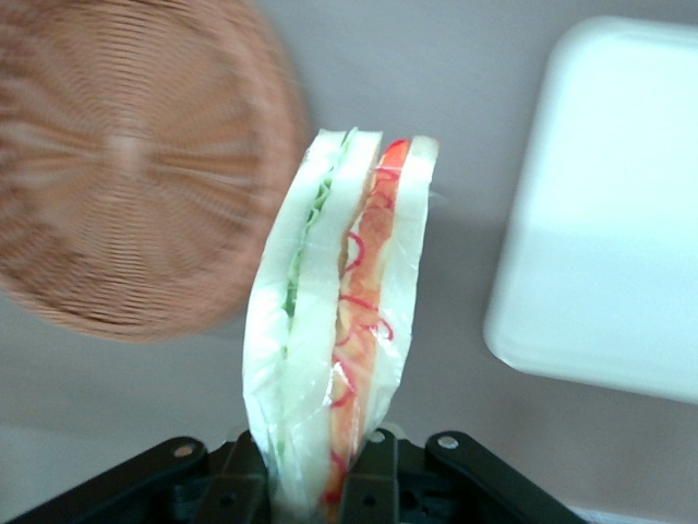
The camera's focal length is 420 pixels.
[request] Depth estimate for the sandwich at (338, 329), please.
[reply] 11.1cm
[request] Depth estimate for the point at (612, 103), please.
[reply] 29.8cm
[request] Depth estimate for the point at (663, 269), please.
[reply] 32.9cm
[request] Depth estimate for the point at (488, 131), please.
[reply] 31.5cm
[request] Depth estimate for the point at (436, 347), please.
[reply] 37.3cm
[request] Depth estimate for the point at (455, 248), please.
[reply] 34.5cm
